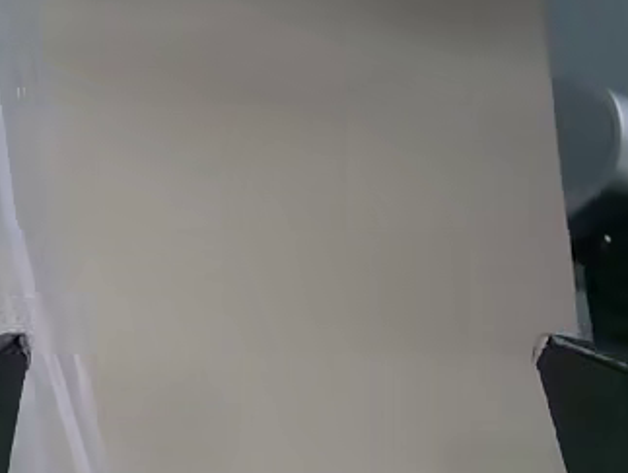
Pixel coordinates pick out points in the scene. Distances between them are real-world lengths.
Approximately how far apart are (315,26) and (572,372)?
180 millimetres

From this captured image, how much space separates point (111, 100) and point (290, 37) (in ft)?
0.206

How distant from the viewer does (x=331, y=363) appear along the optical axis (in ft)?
0.705

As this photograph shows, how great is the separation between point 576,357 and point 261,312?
0.402ft

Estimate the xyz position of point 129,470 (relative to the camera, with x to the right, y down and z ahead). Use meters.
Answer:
(-0.046, 0.059, 0.184)

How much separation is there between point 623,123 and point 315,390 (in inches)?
10.52

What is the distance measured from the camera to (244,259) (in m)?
0.218

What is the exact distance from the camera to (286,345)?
0.212 metres

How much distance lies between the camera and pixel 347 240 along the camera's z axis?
23.1 cm

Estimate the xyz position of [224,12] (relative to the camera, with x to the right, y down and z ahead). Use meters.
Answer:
(-0.029, -0.070, 0.248)

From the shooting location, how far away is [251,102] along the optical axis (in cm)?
23.9

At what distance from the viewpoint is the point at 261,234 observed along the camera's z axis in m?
0.223

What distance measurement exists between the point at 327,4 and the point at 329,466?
149mm

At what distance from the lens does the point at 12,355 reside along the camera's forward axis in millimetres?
95

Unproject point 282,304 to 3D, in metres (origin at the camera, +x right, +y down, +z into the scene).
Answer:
(-0.009, 0.019, 0.217)

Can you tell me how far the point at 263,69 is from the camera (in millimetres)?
245

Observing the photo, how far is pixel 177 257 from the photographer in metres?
0.211

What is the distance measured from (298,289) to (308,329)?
0.012m
